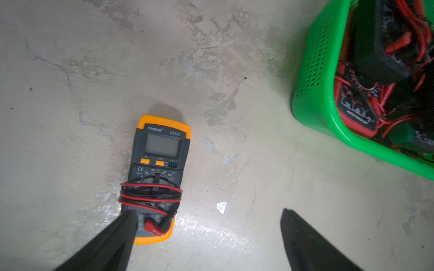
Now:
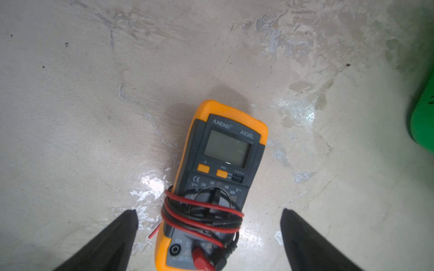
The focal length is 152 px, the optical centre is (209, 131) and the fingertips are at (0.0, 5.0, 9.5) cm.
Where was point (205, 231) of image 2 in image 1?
[151, 204]
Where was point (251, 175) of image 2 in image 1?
[182, 161]
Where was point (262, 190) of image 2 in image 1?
[201, 174]
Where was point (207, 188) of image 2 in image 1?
[149, 174]
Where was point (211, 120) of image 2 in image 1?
[146, 127]
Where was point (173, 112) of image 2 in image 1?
[124, 127]
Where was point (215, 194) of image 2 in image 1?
[155, 177]
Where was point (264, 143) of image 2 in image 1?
[189, 138]
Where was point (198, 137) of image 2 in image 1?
[138, 141]
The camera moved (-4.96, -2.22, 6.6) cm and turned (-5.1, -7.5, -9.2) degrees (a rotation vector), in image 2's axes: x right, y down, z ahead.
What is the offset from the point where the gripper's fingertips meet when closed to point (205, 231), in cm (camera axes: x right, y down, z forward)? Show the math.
Match in image 1: (151, 204)
Lens distortion: small
Corrected for the turn = (151, 204) rotated by (5.1, 7.5, 9.2) degrees = (165, 178)
Parallax in y = 178 - 231 = -53 px
Pixels from centre = 178 - 131 = 47 px
Depth = (focal length * move down - pixels from centre * move ahead) / parallax = (152 * (-2.22) - 47 * 6.6) / (-53) = (-337.44 - 310.2) / (-53) = -647.64 / (-53) = 12.2 cm
Right of the camera ~ -0.3 cm
Down from the camera ~ 7.6 cm
From the fingertips = (right, down, depth) - fingertips = (-0.3, 7.6, 12.2) - (0.0, 5.0, 9.5) = (-0.3, 2.6, 2.7) cm
Between the fingers? no
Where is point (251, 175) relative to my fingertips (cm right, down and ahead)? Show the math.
Match in image 1: (182, 161)
Lens distortion: small
Corrected for the turn = (182, 161) rotated by (5.1, 7.5, 9.2) degrees = (199, 144)
Parallax in x = 199 - 251 = -52 px
Pixels from centre = 199 - 209 = -10 px
Depth = (focal length * move right - pixels from centre * move ahead) / parallax = (152 * (-4.96) - (-10) * 6.6) / (-52) = (-753.92 - (-66)) / (-52) = -687.92 / (-52) = 13.2 cm
Right of the camera ~ 3.6 cm
Down from the camera ~ 3.6 cm
From the fingertips = (right, down, depth) - fingertips = (3.6, 3.6, 13.2) - (0.0, 5.0, 9.5) = (3.6, -1.4, 3.7) cm
Between the fingers? no
